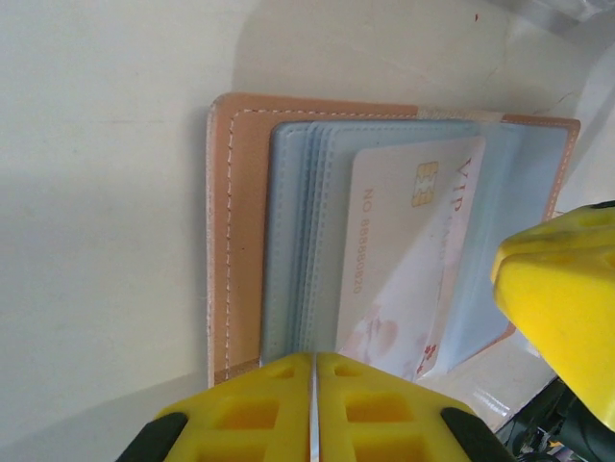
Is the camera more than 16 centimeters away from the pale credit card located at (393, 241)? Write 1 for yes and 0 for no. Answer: 0
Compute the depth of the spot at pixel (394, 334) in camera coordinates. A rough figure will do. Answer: around 11 centimeters
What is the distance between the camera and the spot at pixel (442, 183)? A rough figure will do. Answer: around 10 centimeters
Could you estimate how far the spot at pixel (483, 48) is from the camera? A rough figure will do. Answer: around 11 centimeters
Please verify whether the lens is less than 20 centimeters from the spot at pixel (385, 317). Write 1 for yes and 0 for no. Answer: 1
